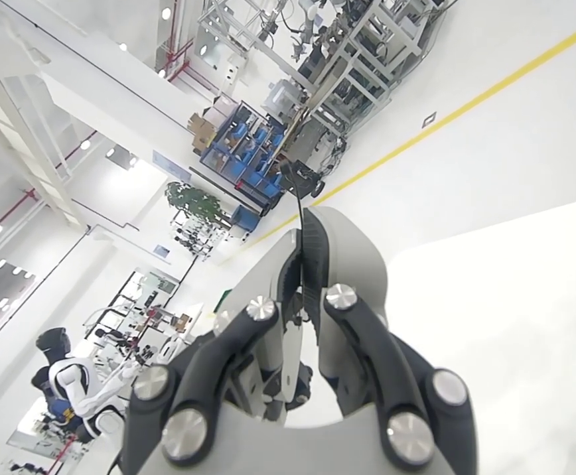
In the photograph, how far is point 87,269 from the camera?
6412 mm

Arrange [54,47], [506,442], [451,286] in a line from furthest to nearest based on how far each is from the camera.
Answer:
[54,47]
[451,286]
[506,442]

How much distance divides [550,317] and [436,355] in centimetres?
14.6

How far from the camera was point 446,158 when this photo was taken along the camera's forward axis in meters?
1.859

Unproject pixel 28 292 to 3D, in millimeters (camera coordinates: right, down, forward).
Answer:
(-4959, 1044, 5964)

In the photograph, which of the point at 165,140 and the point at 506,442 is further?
the point at 165,140

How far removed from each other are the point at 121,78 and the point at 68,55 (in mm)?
684

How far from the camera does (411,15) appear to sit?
3.470 metres

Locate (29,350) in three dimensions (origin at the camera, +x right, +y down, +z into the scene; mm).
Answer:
(-4691, 2042, 5701)

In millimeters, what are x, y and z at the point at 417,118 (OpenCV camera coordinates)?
(1160, -1071, 2547)

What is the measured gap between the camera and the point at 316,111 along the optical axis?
4.124m

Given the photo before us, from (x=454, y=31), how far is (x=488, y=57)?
1.110m

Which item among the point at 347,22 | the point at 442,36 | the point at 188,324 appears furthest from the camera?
the point at 347,22

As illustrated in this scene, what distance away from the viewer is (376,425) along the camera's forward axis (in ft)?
0.202

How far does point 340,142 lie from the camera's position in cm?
395.5

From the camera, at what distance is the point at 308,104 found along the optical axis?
3.935 m

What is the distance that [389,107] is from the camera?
11.015 ft

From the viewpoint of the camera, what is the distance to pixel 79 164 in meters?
6.421

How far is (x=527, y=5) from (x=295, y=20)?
2.683 meters

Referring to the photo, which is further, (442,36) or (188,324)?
(442,36)

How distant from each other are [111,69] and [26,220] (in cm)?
389.7

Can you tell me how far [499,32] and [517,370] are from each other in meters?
2.833

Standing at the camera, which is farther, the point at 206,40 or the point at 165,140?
the point at 206,40
